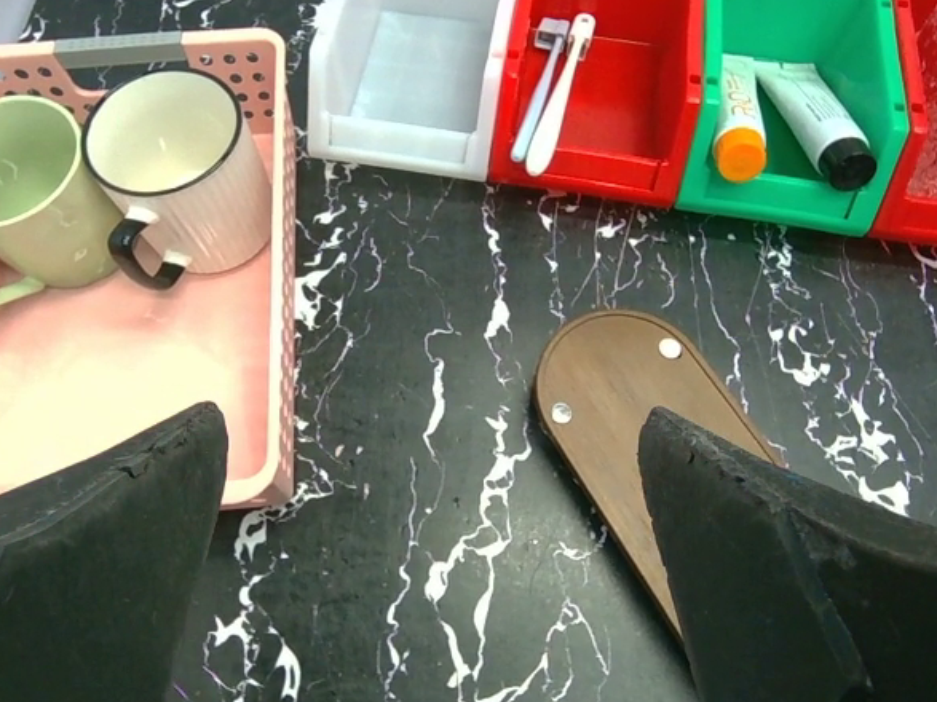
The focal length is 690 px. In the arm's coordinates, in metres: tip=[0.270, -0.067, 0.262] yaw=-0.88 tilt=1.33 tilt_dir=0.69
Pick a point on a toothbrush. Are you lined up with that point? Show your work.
Toothbrush: pixel (583, 23)
Going straight down, the gripper lands at: (436, 575)
Offset right in the picture ≈ 0.108 m
Offset up in the picture ≈ 0.383 m
Picture right, in the arm's axes = (cos(yaw), sin(yaw)) = (cos(-0.88), sin(-0.88)) = (0.637, -0.771)
Picture up, in the arm's axes = (-sin(yaw), cos(yaw)) = (0.771, 0.637)
Move = offset right · picture right + offset up · picture up = 0.108 · (0.637, -0.771) + 0.383 · (0.771, 0.637) = (0.364, 0.161) m
Target = tip + move = (0.270, -0.067) + (0.364, 0.161) = (0.634, 0.094) m
Distance to move = √(0.364² + 0.161²) = 0.398 m
Lined up (within 0.02 m)? 0.398 ≥ 0.02, so no
